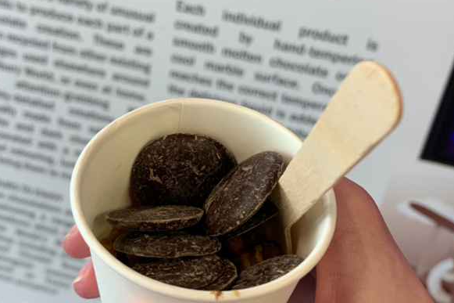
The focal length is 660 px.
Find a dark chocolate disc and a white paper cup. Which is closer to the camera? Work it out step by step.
Dark chocolate disc: at (166, 244), depth ≈ 15.5 cm
White paper cup: at (113, 192), depth ≈ 18.3 cm
Compare the depths: 15.5 < 18.3
Answer: dark chocolate disc
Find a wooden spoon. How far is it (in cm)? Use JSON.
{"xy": [338, 141], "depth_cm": 14.2}
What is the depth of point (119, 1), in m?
0.260
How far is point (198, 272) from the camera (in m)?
0.152
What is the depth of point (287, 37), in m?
0.254
